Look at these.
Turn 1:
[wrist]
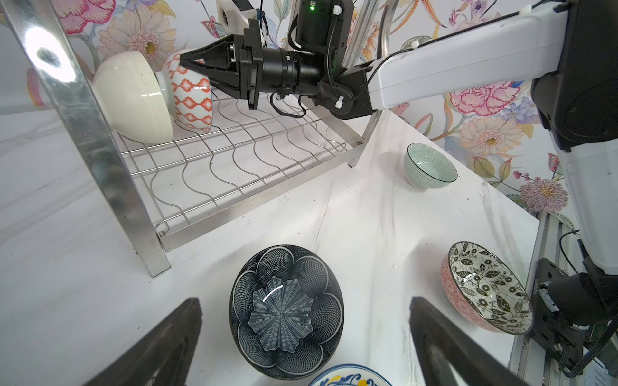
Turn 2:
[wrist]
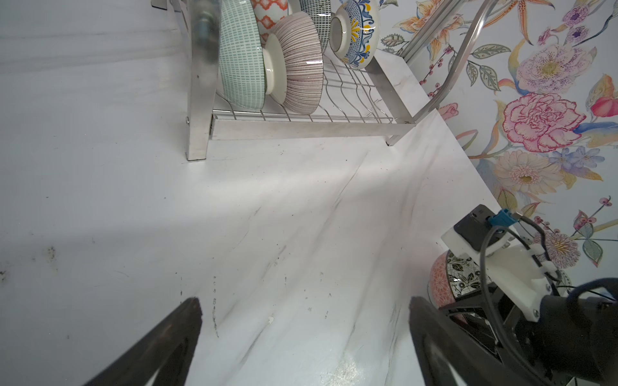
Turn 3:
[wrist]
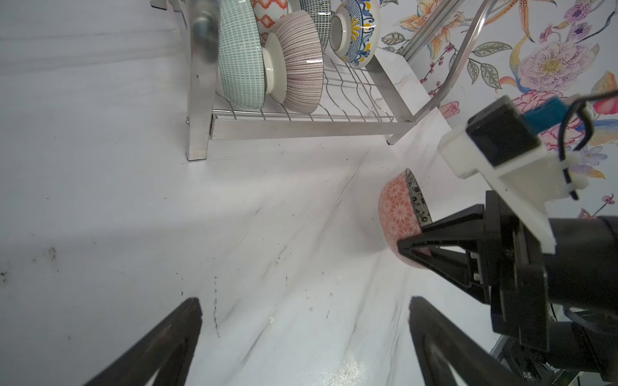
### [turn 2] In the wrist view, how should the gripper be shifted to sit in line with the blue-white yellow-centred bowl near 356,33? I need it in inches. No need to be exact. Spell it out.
Right: four inches; up: six inches.

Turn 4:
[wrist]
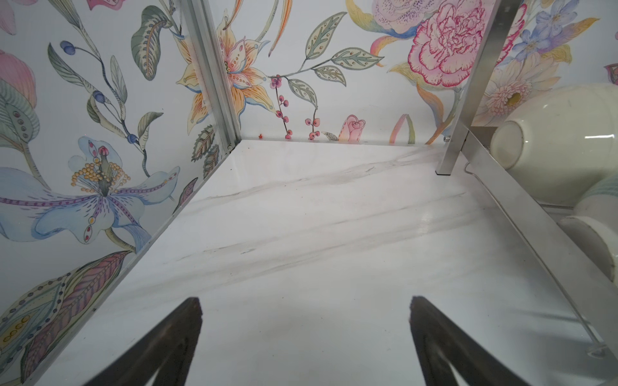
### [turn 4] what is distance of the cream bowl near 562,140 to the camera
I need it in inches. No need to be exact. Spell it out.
Eight inches.

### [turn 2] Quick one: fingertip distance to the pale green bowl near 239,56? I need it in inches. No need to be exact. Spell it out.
Eight inches.

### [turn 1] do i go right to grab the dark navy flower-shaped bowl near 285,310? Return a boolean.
False

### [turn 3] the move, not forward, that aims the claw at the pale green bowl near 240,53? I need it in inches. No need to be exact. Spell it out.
Left: two inches; up: four inches.

